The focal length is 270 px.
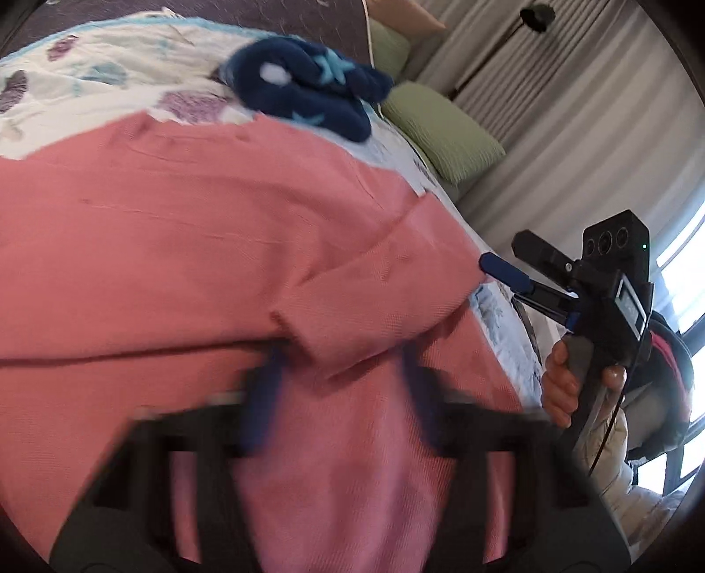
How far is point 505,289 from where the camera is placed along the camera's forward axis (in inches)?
18.74

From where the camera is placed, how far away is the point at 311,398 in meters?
0.111

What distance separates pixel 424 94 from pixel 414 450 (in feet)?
4.017

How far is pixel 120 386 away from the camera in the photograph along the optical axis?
0.073 m

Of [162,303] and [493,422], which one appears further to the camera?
[162,303]

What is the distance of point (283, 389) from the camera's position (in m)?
0.108

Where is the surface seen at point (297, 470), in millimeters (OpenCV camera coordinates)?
(-17, 74, 85)

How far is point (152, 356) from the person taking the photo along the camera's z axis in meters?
0.088

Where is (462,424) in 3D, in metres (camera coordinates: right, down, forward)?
(0.036, 0.043, 0.066)

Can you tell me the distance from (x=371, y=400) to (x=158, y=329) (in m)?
0.101

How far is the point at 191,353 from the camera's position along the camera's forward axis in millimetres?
98

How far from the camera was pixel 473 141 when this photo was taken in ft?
2.614

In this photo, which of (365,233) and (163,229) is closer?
(163,229)

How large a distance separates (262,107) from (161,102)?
117 millimetres

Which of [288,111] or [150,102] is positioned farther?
[288,111]

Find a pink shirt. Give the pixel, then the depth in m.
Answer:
(185, 247), 0.121 m

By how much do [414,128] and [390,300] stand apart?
0.954 m

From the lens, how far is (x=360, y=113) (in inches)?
12.65
